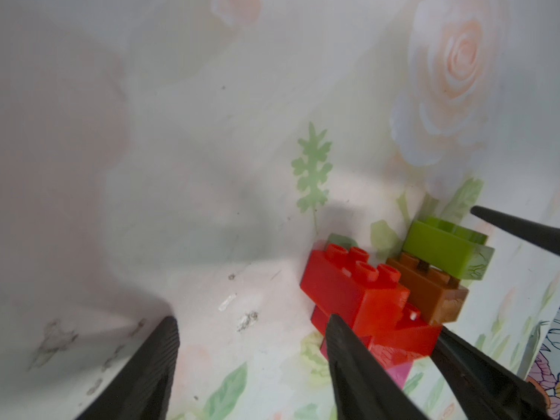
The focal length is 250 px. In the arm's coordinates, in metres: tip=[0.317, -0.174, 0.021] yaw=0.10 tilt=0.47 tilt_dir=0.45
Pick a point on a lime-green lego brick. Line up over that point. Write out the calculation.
Lime-green lego brick: pixel (445, 244)
Spot straight below the gripper: (238, 302)
Gap right in the image ~ 0.117 m
Gap up in the image ~ 0.005 m
Image right, in the arm's axes = (cos(yaw), sin(yaw)) = (cos(0.10), sin(0.10)) = (0.995, 0.100)
Image up, in the arm's axes = (-sin(yaw), cos(yaw)) = (-0.100, 0.995)
Move = gap right * image right + gap up * image up = 0.117 * (0.995, 0.100) + 0.005 * (-0.100, 0.995) = (0.116, 0.017) m
Goal = tip + move = (0.317, -0.174) + (0.116, 0.017) = (0.433, -0.157) m
Length of the move = sqrt(0.116**2 + 0.017**2) = 0.117 m
Lined up to begin with (within 0.02 m)? 0.117 >= 0.02, so no
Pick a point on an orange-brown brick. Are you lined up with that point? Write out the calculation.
Orange-brown brick: pixel (437, 295)
Spot straight below the gripper: (238, 302)
Gap right in the image ~ 0.098 m
Gap up in the image ~ -0.012 m (measured in the arm's xy plane; from this camera angle, the point appears above the landing spot)
Image right, in the arm's axes = (cos(yaw), sin(yaw)) = (cos(0.10), sin(0.10)) = (0.995, 0.100)
Image up, in the arm's axes = (-sin(yaw), cos(yaw)) = (-0.100, 0.995)
Move = gap right * image right + gap up * image up = 0.098 * (0.995, 0.100) + (-0.012) * (-0.100, 0.995) = (0.099, -0.002) m
Goal = tip + move = (0.317, -0.174) + (0.099, -0.002) = (0.416, -0.176) m
Length of the move = sqrt(0.099**2 + (-0.002)**2) = 0.099 m
Lined up (within 0.02 m)? 0.099 >= 0.02, so no
